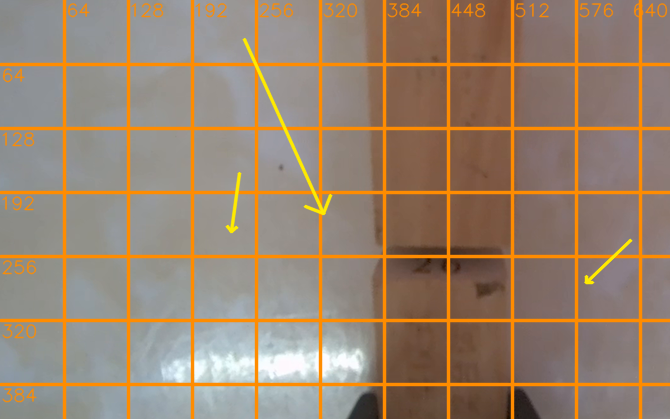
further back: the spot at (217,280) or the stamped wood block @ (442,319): spot at (217,280)
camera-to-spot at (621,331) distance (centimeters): 8.1
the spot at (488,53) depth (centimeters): 6.0
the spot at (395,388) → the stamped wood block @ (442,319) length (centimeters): 1.6
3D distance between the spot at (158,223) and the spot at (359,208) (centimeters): 4.3
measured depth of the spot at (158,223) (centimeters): 10.1
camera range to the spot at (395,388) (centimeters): 8.0
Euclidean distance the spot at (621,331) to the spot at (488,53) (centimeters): 6.3
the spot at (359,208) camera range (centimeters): 8.8
